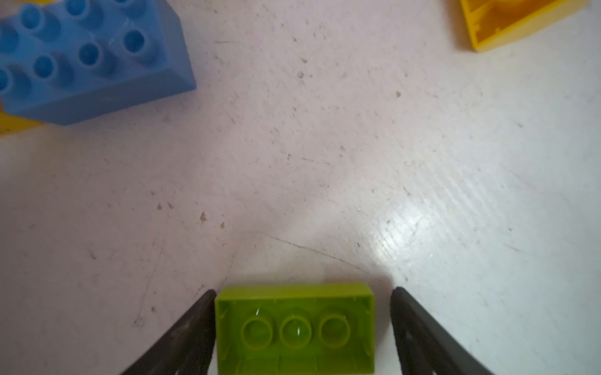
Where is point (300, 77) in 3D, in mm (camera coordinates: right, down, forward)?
(-1, -45, 95)

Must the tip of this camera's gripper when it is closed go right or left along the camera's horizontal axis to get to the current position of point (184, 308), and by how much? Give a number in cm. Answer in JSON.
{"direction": "left", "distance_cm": 5.4}

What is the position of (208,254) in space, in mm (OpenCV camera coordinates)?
(-44, 30, 97)

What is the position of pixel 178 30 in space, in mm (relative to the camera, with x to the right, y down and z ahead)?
(-53, -62, 90)

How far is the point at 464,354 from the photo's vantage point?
0.061 metres

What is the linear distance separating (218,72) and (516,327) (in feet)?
0.584

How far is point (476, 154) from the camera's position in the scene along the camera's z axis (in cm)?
9.7

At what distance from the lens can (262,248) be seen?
0.098m

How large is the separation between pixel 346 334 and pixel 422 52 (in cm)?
12.0

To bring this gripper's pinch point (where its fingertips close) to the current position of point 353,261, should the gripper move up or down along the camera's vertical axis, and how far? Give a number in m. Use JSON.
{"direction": "up", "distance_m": 0.017}

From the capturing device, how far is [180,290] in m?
0.098

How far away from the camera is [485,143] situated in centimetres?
9.6

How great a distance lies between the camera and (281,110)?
95mm

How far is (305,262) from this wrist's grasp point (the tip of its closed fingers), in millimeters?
17

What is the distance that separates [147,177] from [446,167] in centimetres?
13.7

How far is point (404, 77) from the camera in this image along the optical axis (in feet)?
0.312

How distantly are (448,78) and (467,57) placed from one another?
0.012 metres

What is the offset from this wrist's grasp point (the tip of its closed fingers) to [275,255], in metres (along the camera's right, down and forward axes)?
(-0.012, -0.020, 0.004)

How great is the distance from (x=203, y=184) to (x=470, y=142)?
4.88 inches

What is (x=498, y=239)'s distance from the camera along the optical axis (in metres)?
0.098

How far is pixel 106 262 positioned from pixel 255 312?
0.241 ft

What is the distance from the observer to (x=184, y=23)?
0.094m
